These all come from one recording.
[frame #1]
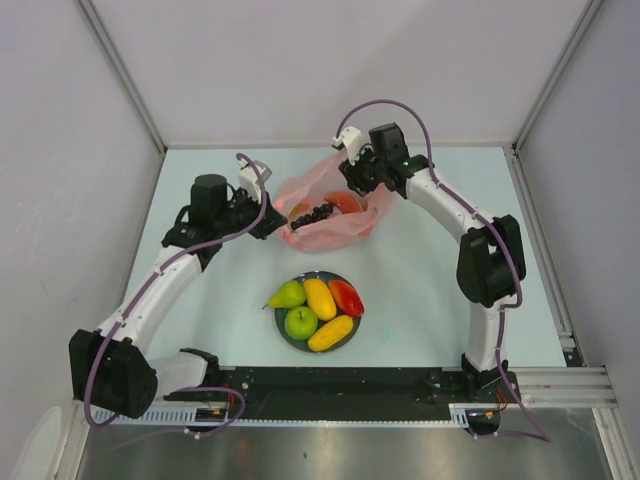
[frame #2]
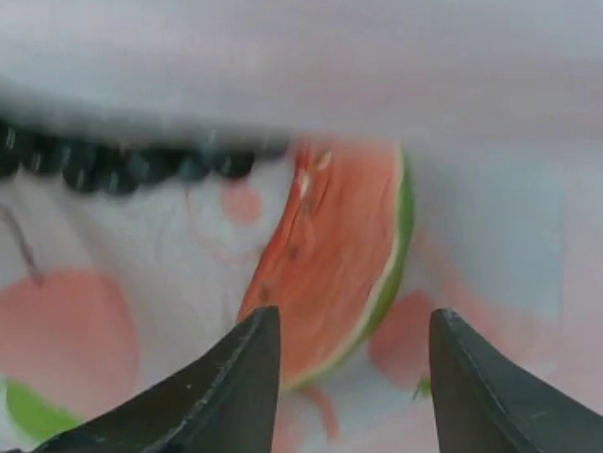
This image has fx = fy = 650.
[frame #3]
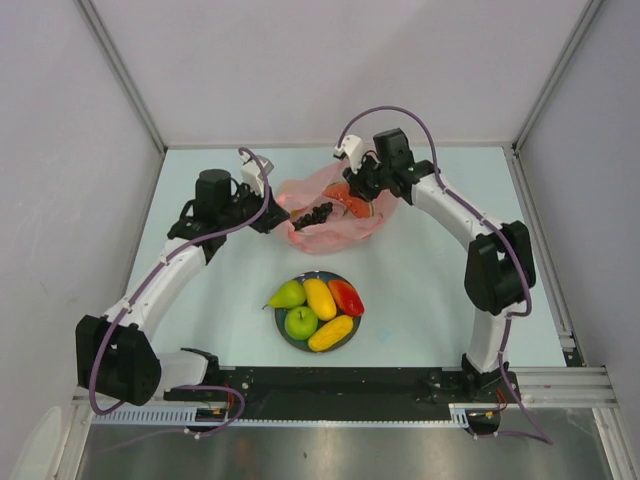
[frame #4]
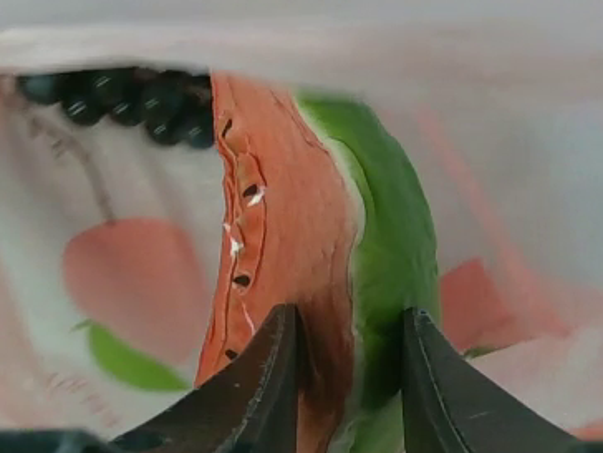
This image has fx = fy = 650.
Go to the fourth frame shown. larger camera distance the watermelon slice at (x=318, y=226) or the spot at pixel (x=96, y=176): the spot at pixel (x=96, y=176)
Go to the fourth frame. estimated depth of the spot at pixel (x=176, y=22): 12.0 inches
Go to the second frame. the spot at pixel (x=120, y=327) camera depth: 11.6 inches
